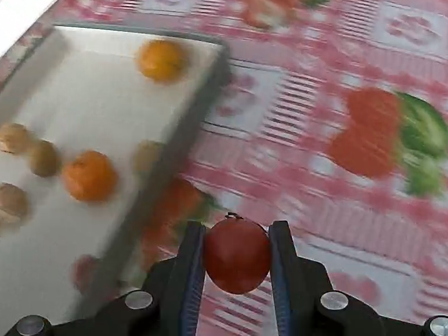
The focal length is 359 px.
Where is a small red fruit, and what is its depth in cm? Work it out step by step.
Location: (237, 258)
Edges: (210, 228), (263, 280)
Size in pixels = √((263 - 210)² + (280 - 228)²) = 74 px
True size ≈ 2.3 cm
Depth = focal length · true size / size in pixels = 359 · 2.3 / 74 = 11.2 cm
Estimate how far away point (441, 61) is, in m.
0.26
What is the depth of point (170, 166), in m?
0.23
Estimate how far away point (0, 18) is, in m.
1.28
